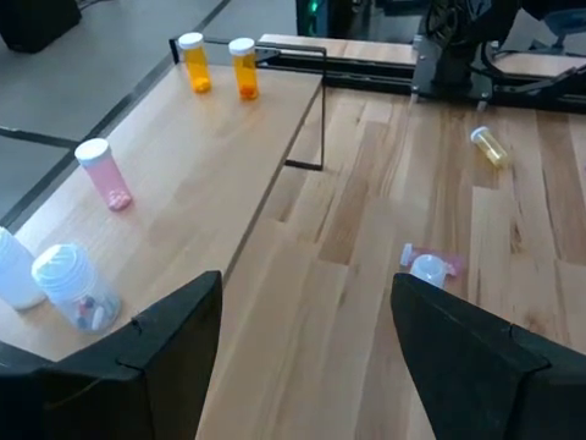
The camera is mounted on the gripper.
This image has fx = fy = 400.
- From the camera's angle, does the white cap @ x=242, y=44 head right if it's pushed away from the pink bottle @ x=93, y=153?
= yes
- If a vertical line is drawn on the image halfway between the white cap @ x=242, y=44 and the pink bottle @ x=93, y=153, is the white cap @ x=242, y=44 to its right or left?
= right
